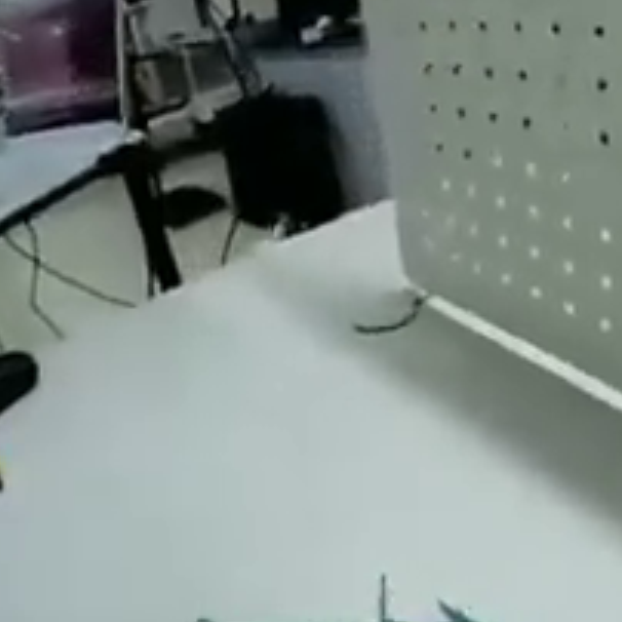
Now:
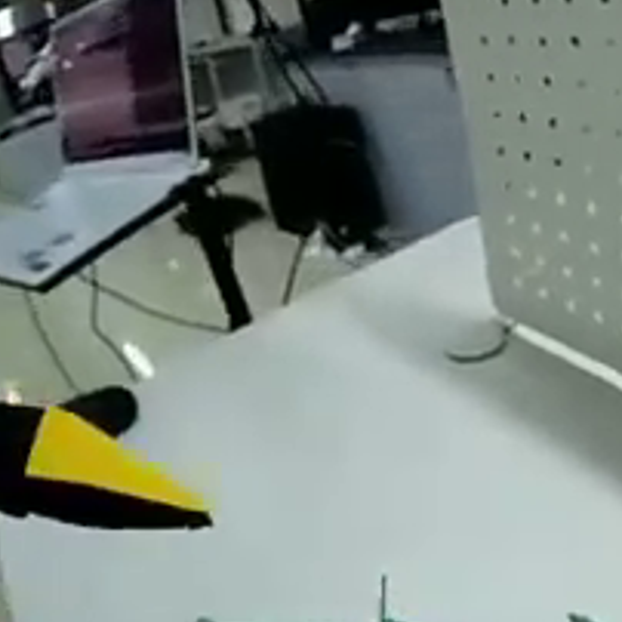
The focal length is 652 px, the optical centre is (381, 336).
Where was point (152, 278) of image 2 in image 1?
[101, 263]
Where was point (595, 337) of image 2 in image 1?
[503, 302]
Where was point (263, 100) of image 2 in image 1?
[232, 91]
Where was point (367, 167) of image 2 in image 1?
[330, 158]
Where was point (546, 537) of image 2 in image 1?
[428, 515]
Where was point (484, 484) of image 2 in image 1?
[369, 457]
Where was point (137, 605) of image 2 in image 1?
[3, 567]
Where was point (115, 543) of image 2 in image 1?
out of view
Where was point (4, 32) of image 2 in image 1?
out of view
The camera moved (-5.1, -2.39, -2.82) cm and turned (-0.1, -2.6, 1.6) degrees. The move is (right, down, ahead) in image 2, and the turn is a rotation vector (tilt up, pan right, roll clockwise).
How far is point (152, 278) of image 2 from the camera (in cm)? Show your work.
In image 1: (101, 263)
Lens distortion: too large to triangulate
Depth ≈ 305.7 cm
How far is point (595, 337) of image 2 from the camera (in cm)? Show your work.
In image 1: (503, 302)
Lens distortion: too large to triangulate
Depth ≈ 43.0 cm
